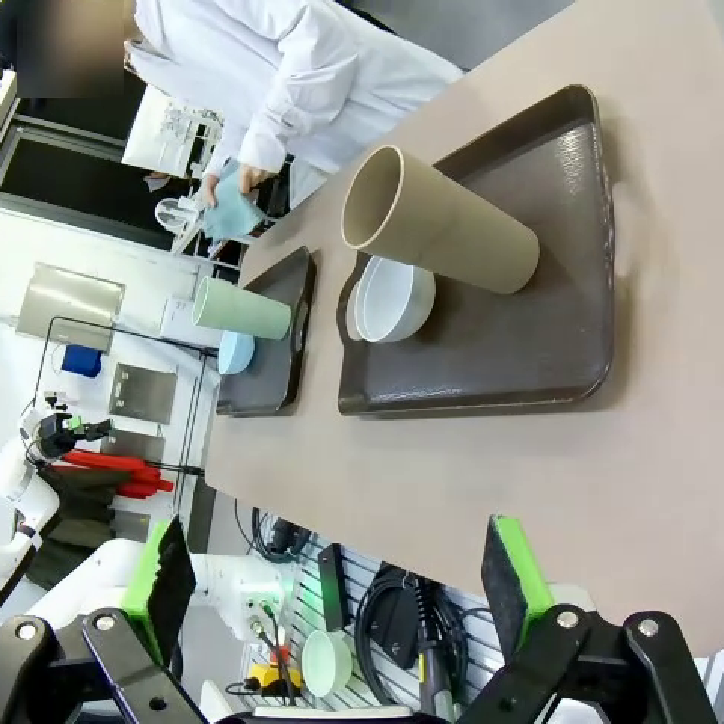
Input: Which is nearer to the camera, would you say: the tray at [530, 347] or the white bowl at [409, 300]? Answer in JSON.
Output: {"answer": "tray"}
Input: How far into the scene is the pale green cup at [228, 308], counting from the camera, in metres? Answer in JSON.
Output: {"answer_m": 0.882}
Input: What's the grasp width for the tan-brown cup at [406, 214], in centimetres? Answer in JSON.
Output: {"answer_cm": 7.1}
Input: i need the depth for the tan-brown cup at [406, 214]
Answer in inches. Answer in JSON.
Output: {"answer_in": 14.7}
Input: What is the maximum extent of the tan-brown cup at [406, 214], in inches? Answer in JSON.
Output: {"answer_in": 6.7}
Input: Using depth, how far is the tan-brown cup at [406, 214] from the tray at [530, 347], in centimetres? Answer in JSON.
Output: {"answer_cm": 16.3}
